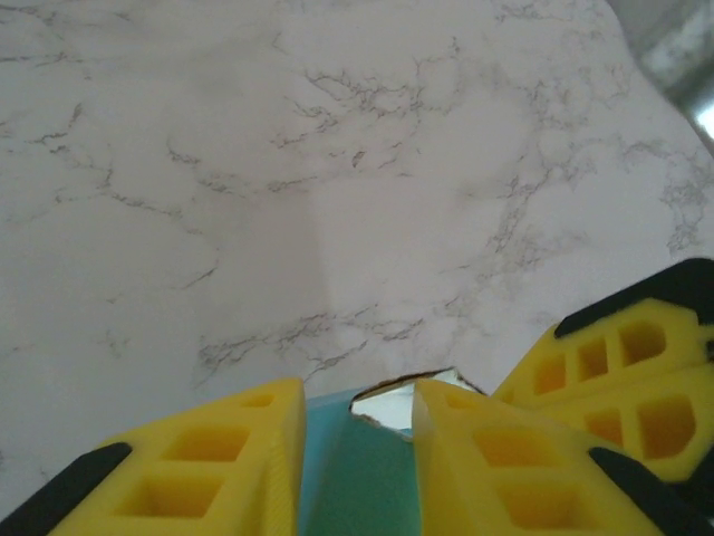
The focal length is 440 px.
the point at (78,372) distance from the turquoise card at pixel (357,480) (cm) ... 13.9
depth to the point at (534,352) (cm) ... 11.6
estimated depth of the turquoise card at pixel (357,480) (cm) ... 9.9
